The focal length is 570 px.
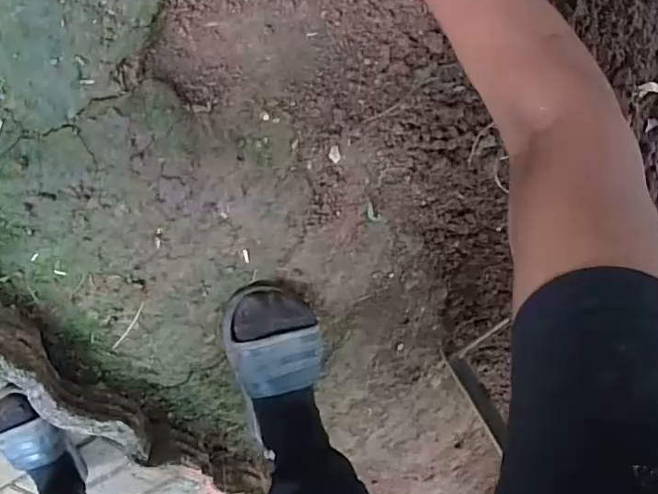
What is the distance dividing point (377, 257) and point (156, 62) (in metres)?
0.346

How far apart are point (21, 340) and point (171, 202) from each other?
20.5 cm

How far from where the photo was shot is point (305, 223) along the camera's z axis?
1.952 feet

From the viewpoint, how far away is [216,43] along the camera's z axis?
479 millimetres

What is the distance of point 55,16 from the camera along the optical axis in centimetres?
36.1

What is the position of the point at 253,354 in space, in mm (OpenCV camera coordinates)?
(-81, 117, 607)

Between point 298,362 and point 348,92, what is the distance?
30.1cm

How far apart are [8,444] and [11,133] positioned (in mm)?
499

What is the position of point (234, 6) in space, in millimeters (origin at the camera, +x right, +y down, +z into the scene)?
(-77, -208, 456)

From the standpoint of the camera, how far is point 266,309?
1.937 feet

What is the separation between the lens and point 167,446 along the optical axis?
2.182 feet

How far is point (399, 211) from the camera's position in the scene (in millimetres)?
670

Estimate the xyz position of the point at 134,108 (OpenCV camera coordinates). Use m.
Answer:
(-0.159, -0.116, 0.444)

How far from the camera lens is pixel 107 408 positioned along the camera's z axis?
1.871 feet

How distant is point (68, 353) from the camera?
1.840 ft

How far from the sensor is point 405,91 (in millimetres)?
558
